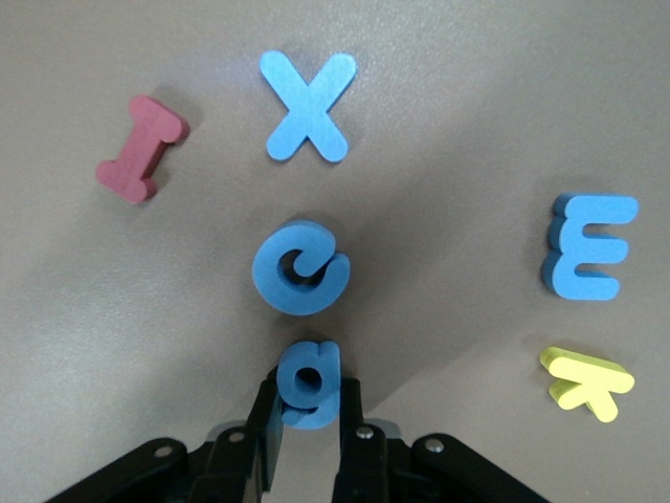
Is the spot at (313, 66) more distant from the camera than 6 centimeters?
yes

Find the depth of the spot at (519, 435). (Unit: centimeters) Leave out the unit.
16.7

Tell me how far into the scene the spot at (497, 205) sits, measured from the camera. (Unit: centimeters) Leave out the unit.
14.1

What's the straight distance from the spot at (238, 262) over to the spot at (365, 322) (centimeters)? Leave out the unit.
5.2

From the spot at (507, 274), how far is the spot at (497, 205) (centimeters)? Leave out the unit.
2.6

